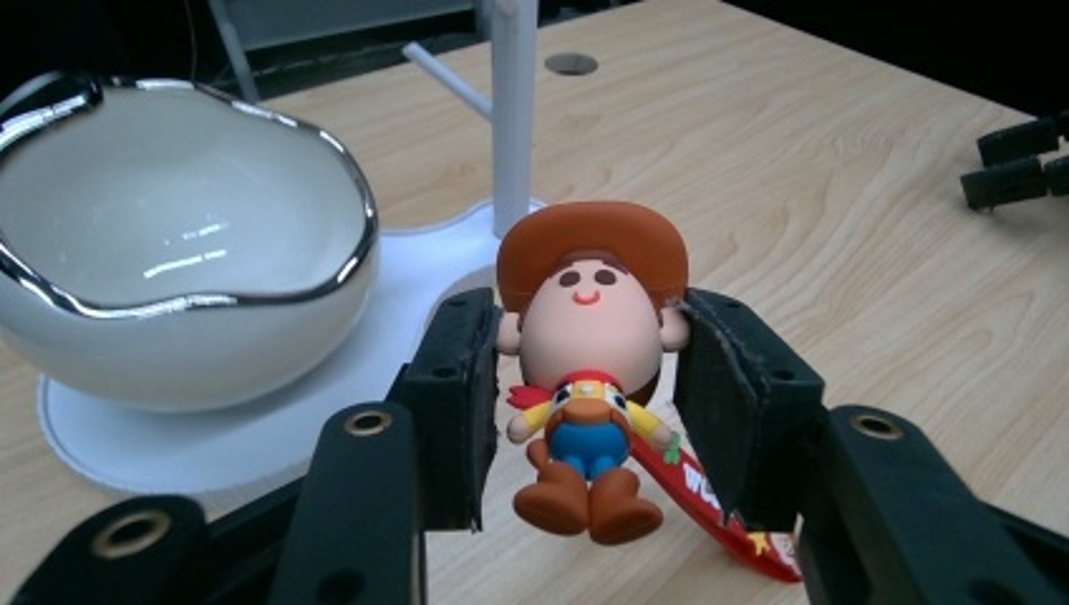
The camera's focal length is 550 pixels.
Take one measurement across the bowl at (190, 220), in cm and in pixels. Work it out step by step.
Real size ≈ 13.1 cm
Edge pixels: (189, 84), (189, 409)
Apparent size = 409 - 84 = 325 px
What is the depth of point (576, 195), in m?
0.360
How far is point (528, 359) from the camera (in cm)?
9.3
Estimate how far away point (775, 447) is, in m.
0.075
